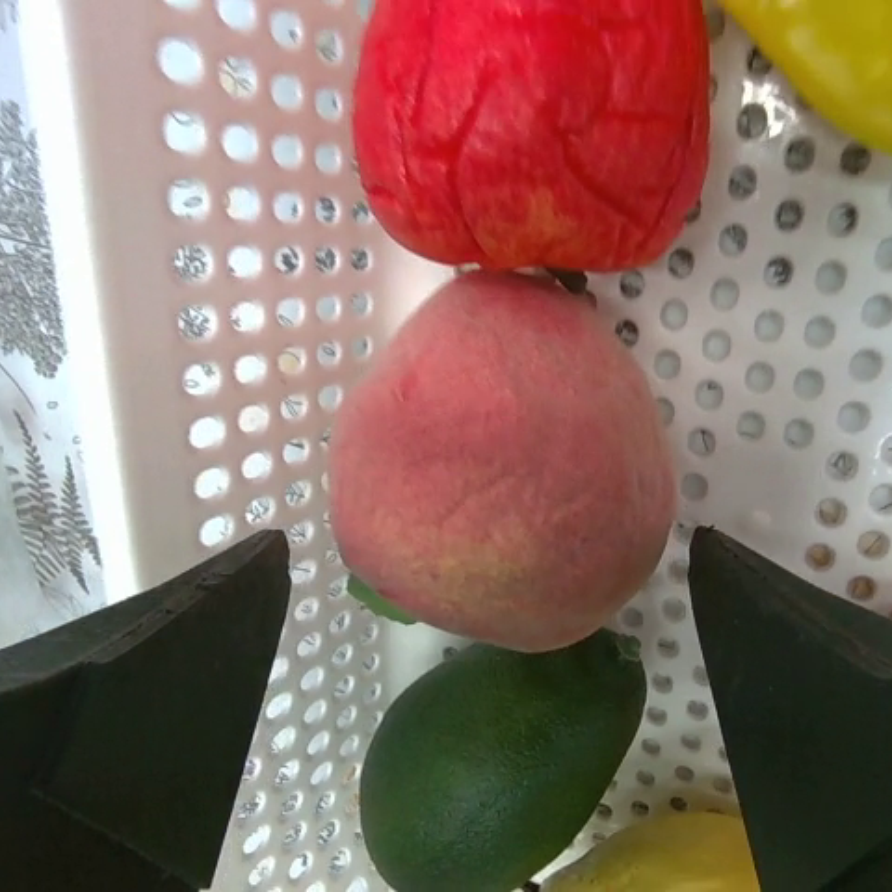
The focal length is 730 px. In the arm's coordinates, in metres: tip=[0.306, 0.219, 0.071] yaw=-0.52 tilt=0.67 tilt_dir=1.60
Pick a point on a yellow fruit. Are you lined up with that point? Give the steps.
Yellow fruit: pixel (682, 850)
Where the gripper would land if it went straight down: (488, 548)
Offset right in the picture ≈ 0.042 m
Offset up in the picture ≈ -0.084 m
Picture right, in the arm's axes = (cos(yaw), sin(yaw)) = (cos(-0.52), sin(-0.52)) = (0.868, -0.497)
Picture up, in the arm's axes = (-sin(yaw), cos(yaw)) = (0.497, 0.868)
Move = offset right * picture right + offset up * picture up = 0.042 * (0.868, -0.497) + (-0.084) * (0.497, 0.868) = (-0.005, -0.094) m
Target = tip + move = (0.306, 0.219) + (-0.005, -0.094) = (0.301, 0.125) m
Length of the move = sqrt((-0.005)^2 + (-0.094)^2) = 0.094 m
Lined up (within 0.02 m)? 0.094 >= 0.02, so no
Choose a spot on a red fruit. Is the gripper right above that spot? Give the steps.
Red fruit: pixel (534, 131)
Where the gripper would land if it went straight down: (488, 548)
Offset right in the picture ≈ 0.014 m
Offset up in the picture ≈ 0.076 m
Picture right, in the arm's axes = (cos(yaw), sin(yaw)) = (cos(-0.52), sin(-0.52)) = (0.868, -0.497)
Picture up, in the arm's axes = (-sin(yaw), cos(yaw)) = (0.497, 0.868)
Move = offset right * picture right + offset up * picture up = 0.014 * (0.868, -0.497) + 0.076 * (0.497, 0.868) = (0.050, 0.059) m
Target = tip + move = (0.306, 0.219) + (0.050, 0.059) = (0.356, 0.278) m
Length of the move = sqrt(0.050^2 + 0.059^2) = 0.077 m
Lined up (within 0.02 m)? 0.077 >= 0.02, so no
